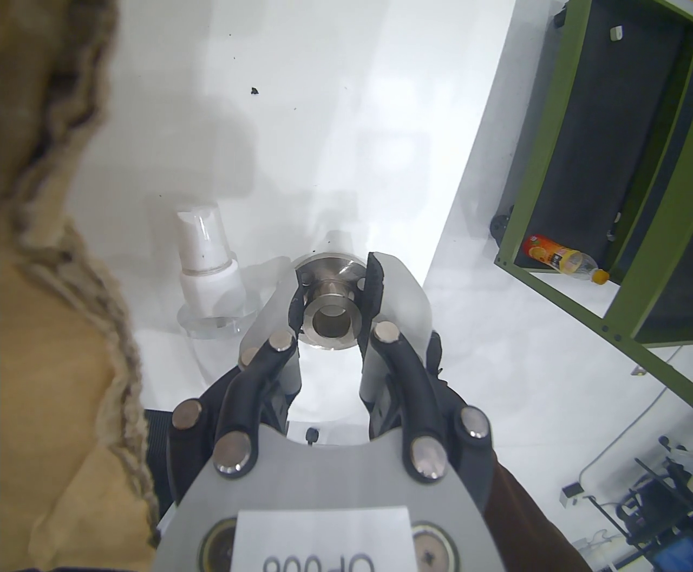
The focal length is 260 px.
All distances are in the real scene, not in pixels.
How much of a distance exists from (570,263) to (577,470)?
190.9 cm

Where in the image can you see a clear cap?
[203,238]

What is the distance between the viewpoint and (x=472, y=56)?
100mm

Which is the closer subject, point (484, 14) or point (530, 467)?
point (484, 14)

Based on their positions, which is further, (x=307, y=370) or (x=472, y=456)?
(x=307, y=370)

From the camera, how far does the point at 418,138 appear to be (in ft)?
0.377

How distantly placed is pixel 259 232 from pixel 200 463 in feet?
0.327

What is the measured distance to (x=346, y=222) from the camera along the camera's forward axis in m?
0.132

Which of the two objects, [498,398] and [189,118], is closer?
[189,118]

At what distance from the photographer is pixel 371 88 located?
0.347ft

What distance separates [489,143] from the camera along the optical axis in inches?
26.70

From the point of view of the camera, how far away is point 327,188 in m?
0.124

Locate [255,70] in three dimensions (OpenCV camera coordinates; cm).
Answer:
(-3.1, -8.5, 10.2)

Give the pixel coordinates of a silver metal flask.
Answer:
[329,319]

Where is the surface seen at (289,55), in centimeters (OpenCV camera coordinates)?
(-1.7, -8.9, 10.0)

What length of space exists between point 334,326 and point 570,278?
1137 millimetres

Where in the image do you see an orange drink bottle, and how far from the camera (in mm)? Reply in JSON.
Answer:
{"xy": [563, 259], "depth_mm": 589}

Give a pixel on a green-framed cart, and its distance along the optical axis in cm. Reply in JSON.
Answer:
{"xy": [542, 162], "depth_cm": 57.5}

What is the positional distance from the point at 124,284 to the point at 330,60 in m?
0.155

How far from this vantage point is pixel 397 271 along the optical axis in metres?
0.111

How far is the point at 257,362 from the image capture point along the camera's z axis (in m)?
0.081
